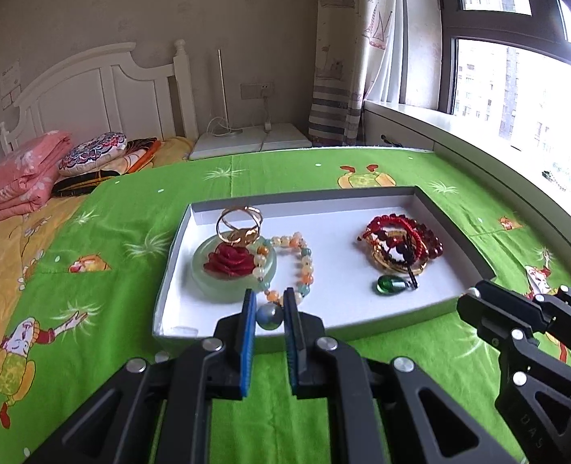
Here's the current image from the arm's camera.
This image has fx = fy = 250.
The distance from the camera to the spot at pixel (465, 205) exceeds that to the spot at pixel (247, 358) by 10.0in.
Looking through the camera, the spot at pixel (300, 447) is about 4.4in away.
From where the picture was taken, the spot at pixel (408, 168) is about 17.0in away.
Of the spot at pixel (264, 68) and the spot at pixel (431, 206), the camera is closer to the spot at pixel (431, 206).
The camera is separated from the spot at pixel (322, 422) by 4.9in.
